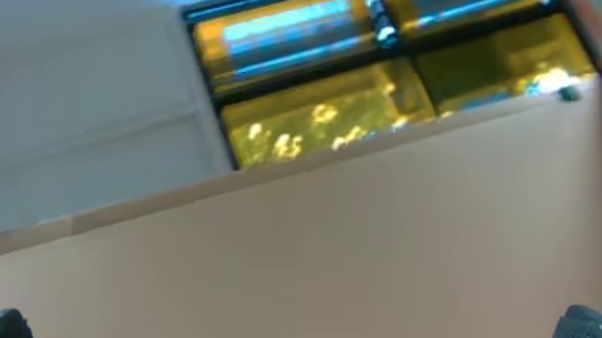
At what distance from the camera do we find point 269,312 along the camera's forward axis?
2.645ft

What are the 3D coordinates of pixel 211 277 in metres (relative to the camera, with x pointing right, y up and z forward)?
(-0.142, -0.172, 0.810)

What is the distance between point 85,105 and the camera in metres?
2.713

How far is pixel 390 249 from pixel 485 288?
180 millimetres

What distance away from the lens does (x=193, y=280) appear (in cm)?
80.4

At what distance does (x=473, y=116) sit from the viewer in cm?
98.9

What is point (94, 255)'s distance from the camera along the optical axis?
792mm

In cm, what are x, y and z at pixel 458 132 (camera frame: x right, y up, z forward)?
(30.2, 7.1, 97.2)

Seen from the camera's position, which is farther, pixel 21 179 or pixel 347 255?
pixel 21 179

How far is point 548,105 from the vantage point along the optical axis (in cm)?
102.6

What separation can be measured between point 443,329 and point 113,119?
231.8 centimetres

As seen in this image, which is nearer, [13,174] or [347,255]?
[347,255]

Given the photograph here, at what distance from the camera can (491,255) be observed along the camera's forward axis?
0.901 m

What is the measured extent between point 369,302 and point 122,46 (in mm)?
2455

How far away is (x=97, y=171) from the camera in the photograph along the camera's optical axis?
2.637 m

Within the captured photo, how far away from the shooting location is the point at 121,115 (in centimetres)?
273.7

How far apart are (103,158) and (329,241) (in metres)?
2.111

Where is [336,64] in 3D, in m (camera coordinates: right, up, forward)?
(0.214, 0.622, 3.026)

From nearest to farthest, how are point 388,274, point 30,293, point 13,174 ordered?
point 30,293 → point 388,274 → point 13,174

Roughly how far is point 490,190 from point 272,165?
0.405 meters

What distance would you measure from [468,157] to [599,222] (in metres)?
0.279

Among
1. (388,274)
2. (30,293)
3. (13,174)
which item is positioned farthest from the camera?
(13,174)
